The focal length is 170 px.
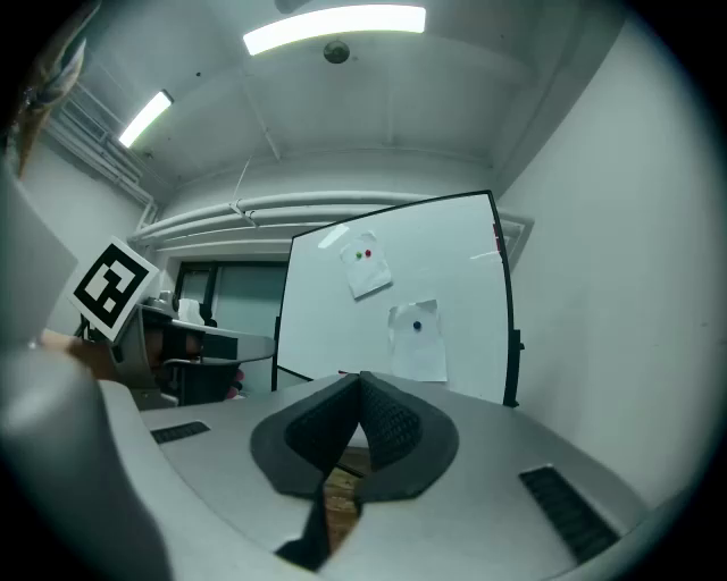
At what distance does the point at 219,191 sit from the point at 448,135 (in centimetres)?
325.0

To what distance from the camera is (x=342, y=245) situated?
909 mm

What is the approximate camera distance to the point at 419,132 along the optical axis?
1598 millimetres

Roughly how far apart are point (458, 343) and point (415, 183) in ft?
6.105

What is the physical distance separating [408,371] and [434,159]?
7.894 feet

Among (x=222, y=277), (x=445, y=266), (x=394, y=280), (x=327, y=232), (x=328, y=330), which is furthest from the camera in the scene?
(x=222, y=277)

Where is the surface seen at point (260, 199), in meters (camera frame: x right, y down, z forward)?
(-0.861, -0.735, 1.225)

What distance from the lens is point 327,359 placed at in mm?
791

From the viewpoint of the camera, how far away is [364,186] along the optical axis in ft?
5.831

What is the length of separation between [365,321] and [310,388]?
0.667m

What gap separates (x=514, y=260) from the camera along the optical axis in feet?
4.573

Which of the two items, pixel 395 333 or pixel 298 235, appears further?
pixel 298 235

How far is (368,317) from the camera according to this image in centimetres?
73.9

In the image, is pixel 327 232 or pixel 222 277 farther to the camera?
pixel 222 277

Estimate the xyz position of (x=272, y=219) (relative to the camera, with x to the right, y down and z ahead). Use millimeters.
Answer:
(-868, -639, 1462)

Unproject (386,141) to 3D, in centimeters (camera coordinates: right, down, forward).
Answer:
(29.4, -182.3, 176.2)

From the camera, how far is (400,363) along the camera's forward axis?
0.624 meters

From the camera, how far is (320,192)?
46.67 inches

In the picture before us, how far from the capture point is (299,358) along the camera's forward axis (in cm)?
88.2

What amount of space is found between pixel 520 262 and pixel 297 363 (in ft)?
6.634

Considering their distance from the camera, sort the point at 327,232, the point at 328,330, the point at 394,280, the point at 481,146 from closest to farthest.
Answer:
1. the point at 394,280
2. the point at 328,330
3. the point at 327,232
4. the point at 481,146

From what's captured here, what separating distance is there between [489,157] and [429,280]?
2483 mm

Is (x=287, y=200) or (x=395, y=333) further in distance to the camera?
(x=287, y=200)
